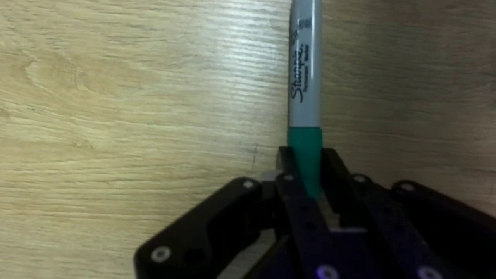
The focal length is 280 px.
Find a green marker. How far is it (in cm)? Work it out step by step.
Location: (303, 86)
Edges: (288, 98), (320, 98)
Apparent span = 320 − 288 = 32 px
Actual span ≈ 1.8 cm
Distance = focal length × actual span / apparent span = 280 × 1.8 / 32 = 15.8 cm
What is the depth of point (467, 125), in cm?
18.2
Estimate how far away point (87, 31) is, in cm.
18.1
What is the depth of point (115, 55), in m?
0.18
